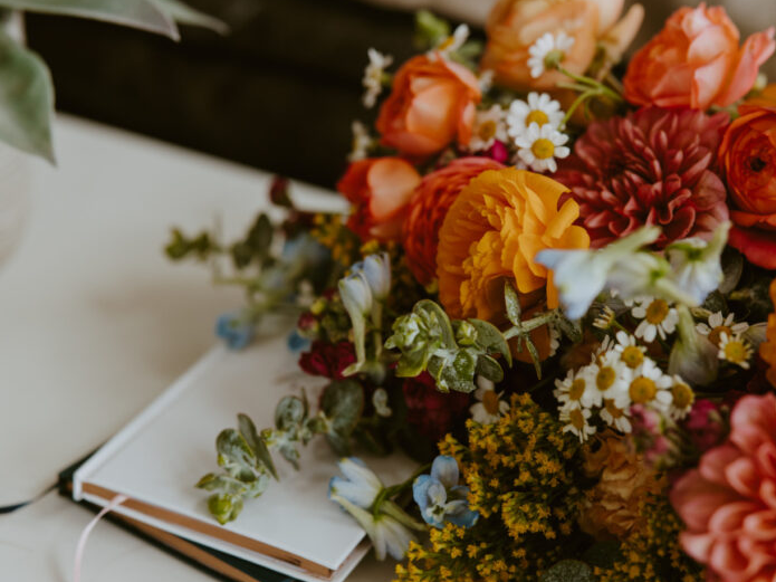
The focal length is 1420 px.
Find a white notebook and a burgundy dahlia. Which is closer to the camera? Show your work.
White notebook: pixel (190, 455), depth ≈ 55.5 cm
Burgundy dahlia: pixel (648, 175), depth ≈ 50.0 cm
Compare the depths: 50.0 < 55.5
Answer: burgundy dahlia
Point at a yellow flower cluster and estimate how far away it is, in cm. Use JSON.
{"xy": [508, 518], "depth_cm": 48.6}
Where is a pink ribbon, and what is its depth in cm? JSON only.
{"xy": [82, 545], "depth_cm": 52.6}
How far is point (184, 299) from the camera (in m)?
0.684
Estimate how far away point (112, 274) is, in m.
0.694
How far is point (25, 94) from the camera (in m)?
0.585
